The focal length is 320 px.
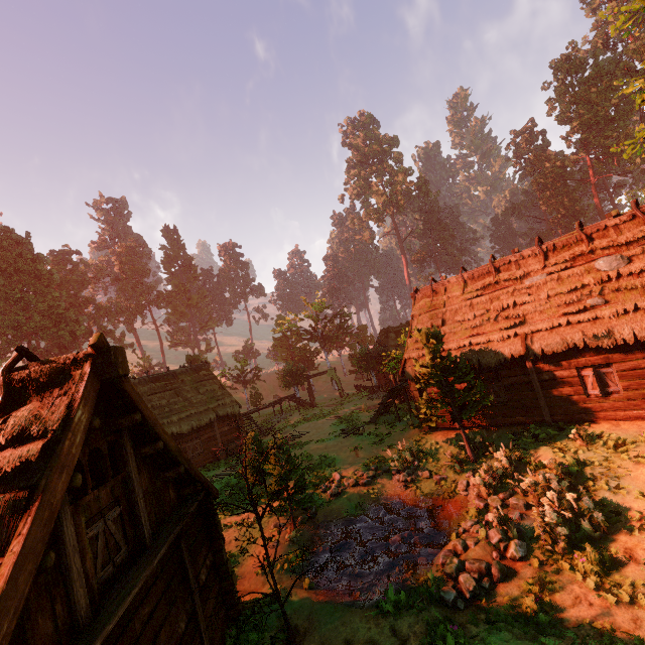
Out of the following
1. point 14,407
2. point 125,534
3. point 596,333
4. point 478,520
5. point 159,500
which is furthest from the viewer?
point 596,333

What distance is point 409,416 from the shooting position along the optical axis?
21000mm

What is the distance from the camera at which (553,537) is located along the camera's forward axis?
8.47m

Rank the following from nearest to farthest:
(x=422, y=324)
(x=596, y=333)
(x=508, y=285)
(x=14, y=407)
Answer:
1. (x=14, y=407)
2. (x=596, y=333)
3. (x=508, y=285)
4. (x=422, y=324)

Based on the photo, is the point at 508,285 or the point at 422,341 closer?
the point at 422,341

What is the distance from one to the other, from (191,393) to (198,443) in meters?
4.17

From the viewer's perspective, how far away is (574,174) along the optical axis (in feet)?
198

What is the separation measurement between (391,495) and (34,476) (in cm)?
1349

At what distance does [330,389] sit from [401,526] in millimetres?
35953

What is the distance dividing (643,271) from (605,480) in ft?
26.6

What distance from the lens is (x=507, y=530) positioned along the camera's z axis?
30.8 ft

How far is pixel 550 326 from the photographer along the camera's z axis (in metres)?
13.5

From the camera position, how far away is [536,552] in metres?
8.65

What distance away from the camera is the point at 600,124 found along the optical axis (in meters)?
54.5

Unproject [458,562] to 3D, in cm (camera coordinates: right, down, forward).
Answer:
(365, 648, 870)

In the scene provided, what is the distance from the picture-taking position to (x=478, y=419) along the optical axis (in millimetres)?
15945

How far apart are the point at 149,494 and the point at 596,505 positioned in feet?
40.1

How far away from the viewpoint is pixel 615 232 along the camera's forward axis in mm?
14078

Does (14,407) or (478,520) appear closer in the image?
(14,407)

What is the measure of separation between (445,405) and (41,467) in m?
13.0

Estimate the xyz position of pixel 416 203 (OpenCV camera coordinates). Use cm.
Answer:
(2173, -2754, 7438)

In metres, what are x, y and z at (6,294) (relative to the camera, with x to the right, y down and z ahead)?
(-36.98, -3.24, 37.75)

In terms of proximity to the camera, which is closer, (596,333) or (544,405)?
(596,333)
